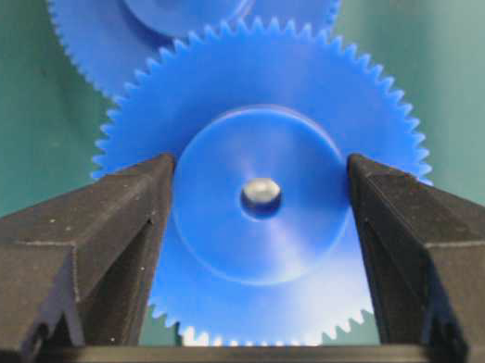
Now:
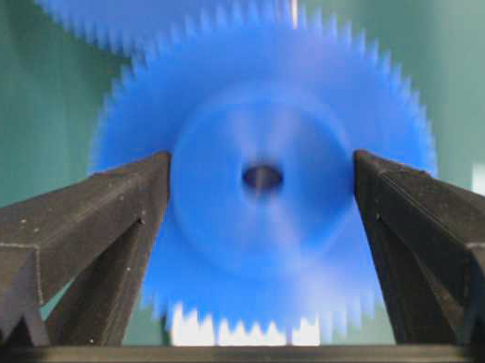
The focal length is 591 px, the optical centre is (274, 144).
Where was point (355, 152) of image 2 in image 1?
moved
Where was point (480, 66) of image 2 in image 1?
hidden
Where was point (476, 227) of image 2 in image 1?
on the gripper
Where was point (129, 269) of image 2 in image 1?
moved
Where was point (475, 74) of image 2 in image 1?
hidden
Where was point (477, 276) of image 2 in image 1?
on the gripper
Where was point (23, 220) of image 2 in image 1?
on the gripper
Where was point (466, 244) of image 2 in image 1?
on the gripper
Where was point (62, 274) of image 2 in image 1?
on the gripper
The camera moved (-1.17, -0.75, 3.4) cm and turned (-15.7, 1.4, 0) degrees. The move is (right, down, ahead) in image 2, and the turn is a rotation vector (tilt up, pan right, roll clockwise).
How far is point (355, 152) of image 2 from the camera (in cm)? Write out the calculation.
In image 1: it moved, so can't triangulate
Depth by eye ≈ 16.0 cm
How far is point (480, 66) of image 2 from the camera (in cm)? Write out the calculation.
In image 1: hidden, so can't triangulate
Depth by eye ≈ 24.0 cm
